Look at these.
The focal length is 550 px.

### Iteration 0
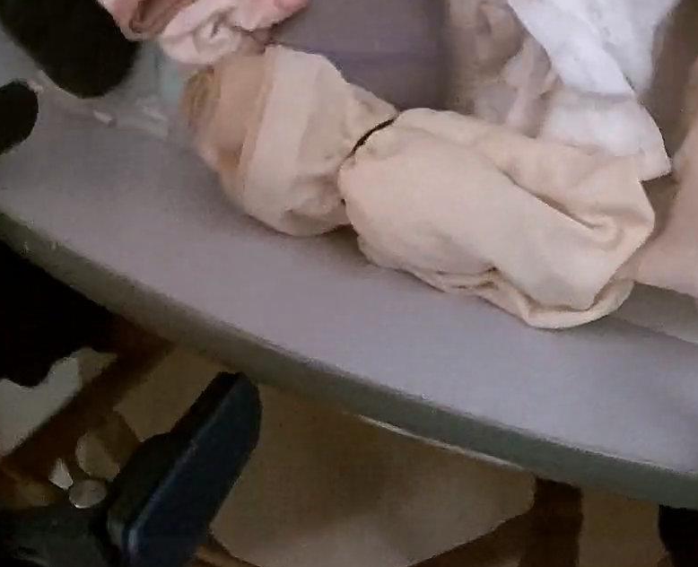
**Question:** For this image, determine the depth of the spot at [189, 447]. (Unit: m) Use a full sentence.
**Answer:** Measured from the camera, the spot at [189, 447] is 0.094 meters away.

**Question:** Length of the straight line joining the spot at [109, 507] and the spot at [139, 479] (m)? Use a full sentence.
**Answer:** The direct distance between the spot at [109, 507] and the spot at [139, 479] works out to 0.009 meters.


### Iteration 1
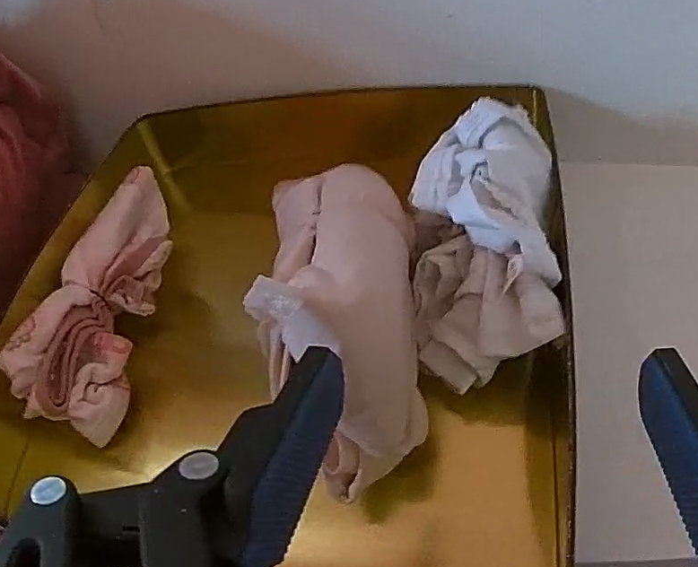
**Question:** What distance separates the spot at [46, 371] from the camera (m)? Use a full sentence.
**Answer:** The spot at [46, 371] has a depth from the camera of 0.249 meters.

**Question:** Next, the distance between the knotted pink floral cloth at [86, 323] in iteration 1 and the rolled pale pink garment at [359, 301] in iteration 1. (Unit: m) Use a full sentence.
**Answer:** The straight-line distance between the knotted pink floral cloth at [86, 323] in iteration 1 and the rolled pale pink garment at [359, 301] in iteration 1 is 0.172 meters.


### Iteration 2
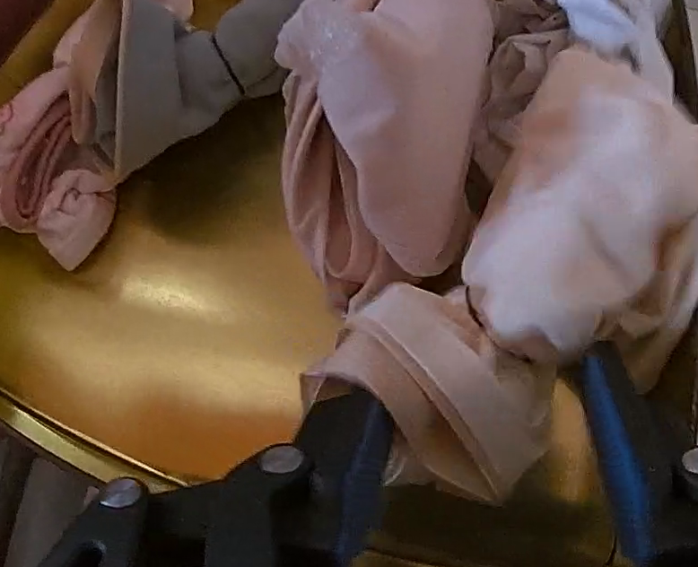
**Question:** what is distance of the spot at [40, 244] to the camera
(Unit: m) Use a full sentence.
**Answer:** From where the picture was taken, the spot at [40, 244] is about 0.228 meters away.

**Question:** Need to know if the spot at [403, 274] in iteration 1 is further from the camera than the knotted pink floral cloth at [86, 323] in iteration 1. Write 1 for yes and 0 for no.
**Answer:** 0

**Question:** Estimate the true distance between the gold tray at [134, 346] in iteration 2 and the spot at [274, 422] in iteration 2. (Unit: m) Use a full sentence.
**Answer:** The vector from the gold tray at [134, 346] in iteration 2 to the spot at [274, 422] in iteration 2 has a length of 0.065 meters.

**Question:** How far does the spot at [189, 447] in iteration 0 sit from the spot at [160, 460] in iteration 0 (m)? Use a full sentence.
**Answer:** As the crow flies, the spot at [160, 460] in iteration 0 to the spot at [189, 447] in iteration 0 is 0.006 meters.

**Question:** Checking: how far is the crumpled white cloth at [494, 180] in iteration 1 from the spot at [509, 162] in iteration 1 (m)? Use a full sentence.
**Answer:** distance from the crumpled white cloth at [494, 180] in iteration 1 to the spot at [509, 162] in iteration 1 is roughly 0.015 meters

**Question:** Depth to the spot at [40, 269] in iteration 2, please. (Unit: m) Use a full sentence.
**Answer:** The spot at [40, 269] in iteration 2 appears at a camera distance of 0.223 meters.

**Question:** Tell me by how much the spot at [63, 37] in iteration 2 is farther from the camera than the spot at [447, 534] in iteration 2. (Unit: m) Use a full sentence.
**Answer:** The spot at [63, 37] in iteration 2 sits deeper in the scene than the spot at [447, 534] in iteration 2, by 0.078 meters.

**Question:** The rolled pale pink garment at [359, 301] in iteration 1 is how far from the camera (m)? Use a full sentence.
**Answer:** Along the camera's viewing axis, the rolled pale pink garment at [359, 301] in iteration 1 is 0.191 meters out.

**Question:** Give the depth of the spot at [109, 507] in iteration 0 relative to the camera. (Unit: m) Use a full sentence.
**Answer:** The estimated depth of the spot at [109, 507] in iteration 0 from the camera is 0.078 meters.

